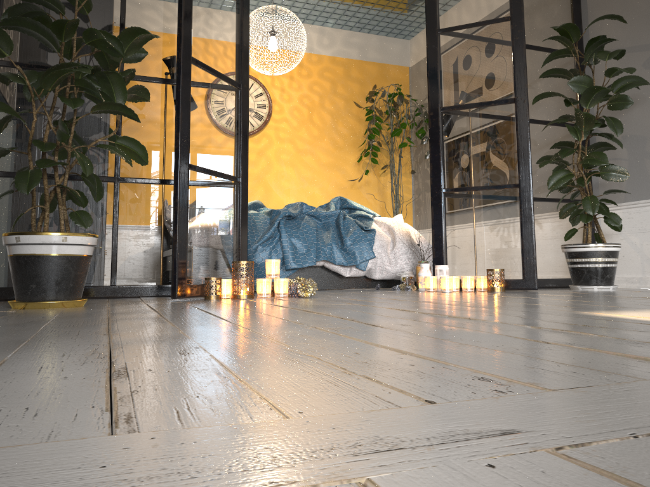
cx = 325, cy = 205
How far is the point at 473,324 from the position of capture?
1415 mm

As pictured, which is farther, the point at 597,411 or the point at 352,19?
the point at 352,19

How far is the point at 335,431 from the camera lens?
49cm

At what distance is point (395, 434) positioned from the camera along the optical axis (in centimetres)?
48

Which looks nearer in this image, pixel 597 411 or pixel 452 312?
pixel 597 411

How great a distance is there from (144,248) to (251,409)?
2.65 metres

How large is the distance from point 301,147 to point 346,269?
267cm

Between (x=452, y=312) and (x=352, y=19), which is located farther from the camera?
(x=352, y=19)

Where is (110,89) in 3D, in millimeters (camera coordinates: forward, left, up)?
(2670, 1022, 552)

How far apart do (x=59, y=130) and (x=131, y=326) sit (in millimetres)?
1170

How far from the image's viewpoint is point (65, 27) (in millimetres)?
2363

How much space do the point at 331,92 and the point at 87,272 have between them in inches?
181

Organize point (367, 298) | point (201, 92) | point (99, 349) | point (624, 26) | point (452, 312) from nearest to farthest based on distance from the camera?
point (99, 349), point (452, 312), point (367, 298), point (201, 92), point (624, 26)

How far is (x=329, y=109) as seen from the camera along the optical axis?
21.3 ft

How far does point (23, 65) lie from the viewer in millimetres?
2932

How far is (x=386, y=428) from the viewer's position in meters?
0.50

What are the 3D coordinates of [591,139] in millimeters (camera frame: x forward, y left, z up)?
(4270, -2030, 497)

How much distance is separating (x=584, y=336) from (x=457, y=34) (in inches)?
119

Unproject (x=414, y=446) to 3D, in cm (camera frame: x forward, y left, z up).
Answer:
(44, -7, -19)

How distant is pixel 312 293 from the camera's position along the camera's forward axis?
292cm

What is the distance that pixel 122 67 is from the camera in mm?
3111

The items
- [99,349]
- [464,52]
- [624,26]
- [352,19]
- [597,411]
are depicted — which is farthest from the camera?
[352,19]

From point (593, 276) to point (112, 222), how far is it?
2.90 meters
